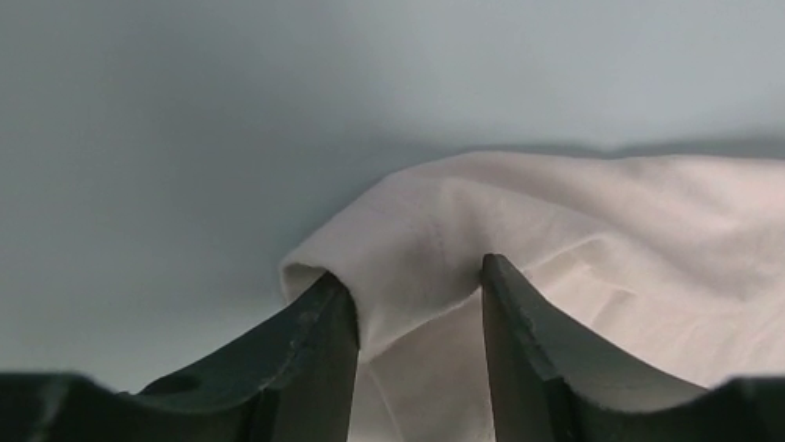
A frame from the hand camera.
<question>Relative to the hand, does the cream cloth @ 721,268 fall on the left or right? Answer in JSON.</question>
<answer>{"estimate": "right"}</answer>
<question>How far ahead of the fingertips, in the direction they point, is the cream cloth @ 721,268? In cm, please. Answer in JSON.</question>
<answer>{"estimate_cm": 3.5}</answer>
